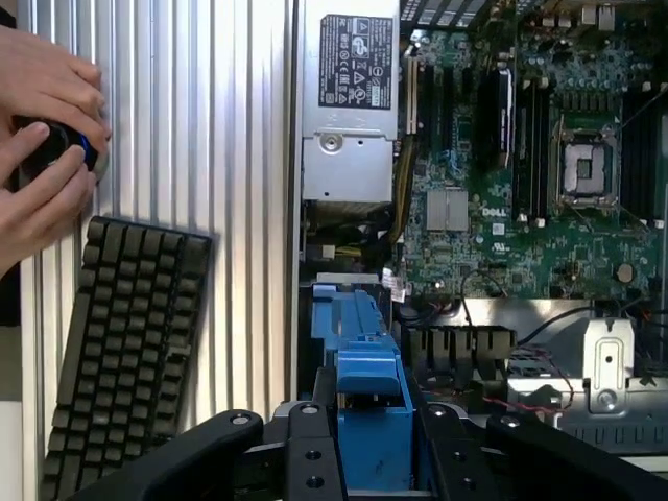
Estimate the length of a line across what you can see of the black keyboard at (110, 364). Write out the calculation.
Physical size: about 12.0 cm
Opposite edges: (65, 356), (185, 379)
Size in pixels = sqrt((185 - 65)^2 + (379 - 356)^2) = 122 px
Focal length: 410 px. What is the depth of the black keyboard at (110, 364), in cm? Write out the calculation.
Depth = focal length * physical size / size in pixels = 410 * 12.0 / 122 = 40.3 cm
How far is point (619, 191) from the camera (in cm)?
45.2
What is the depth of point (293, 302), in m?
0.280
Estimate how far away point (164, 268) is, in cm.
41.3
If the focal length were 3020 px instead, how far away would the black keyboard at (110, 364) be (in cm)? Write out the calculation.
Depth = focal length * physical size / size in pixels = 3020 * 12.0 / 122 = 297.0 cm
